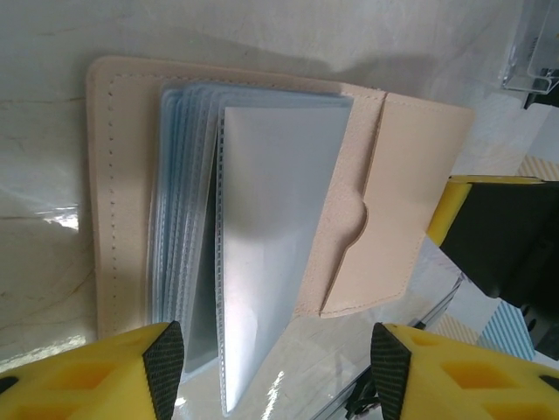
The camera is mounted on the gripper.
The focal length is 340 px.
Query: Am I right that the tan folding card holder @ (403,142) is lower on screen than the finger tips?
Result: no
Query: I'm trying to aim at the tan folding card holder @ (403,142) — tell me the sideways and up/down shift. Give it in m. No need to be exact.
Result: right: 0.05 m / up: 0.04 m
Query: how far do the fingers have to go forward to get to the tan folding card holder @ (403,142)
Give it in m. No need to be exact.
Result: roughly 0.07 m
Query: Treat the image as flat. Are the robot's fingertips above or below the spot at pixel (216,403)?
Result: above
